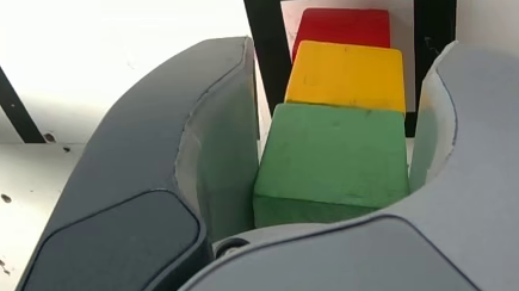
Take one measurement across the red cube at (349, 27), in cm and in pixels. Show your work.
Actual size ≈ 4.1 cm
Edges: (297, 34), (390, 22)
Size in pixels = √((390 - 297)² + (34 - 22)²) = 94 px
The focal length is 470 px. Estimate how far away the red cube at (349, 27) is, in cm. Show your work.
Distance from the camera = focal length · actual size / size in pixels = 470 · 4.1 / 94 = 20.5 cm
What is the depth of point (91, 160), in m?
0.081
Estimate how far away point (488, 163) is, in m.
0.068
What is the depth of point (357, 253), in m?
0.058
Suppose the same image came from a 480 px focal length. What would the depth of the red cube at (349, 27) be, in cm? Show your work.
Distance from the camera = focal length · actual size / size in pixels = 480 · 4.1 / 94 = 20.9 cm
